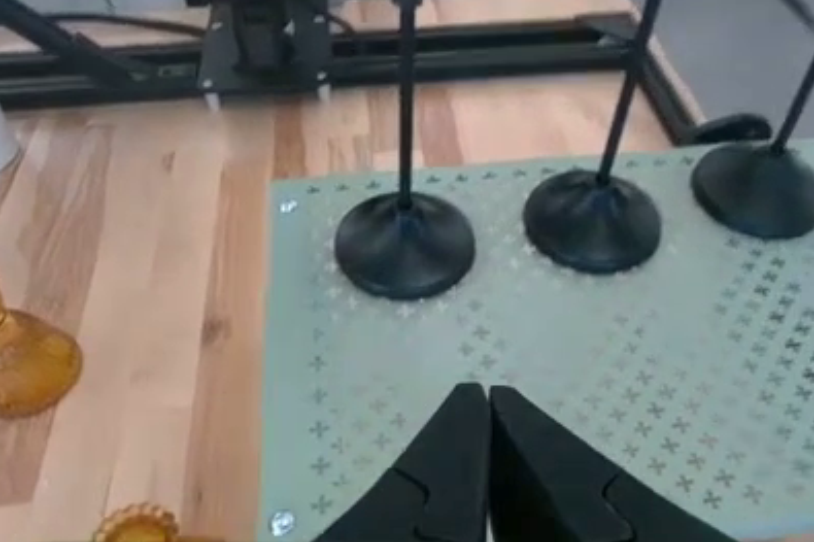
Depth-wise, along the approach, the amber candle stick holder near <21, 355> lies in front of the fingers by 27.9 centimeters.
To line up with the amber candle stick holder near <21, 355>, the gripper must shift left.
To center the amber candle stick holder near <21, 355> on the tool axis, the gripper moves 26.0 centimeters left and 12.2 centimeters down.
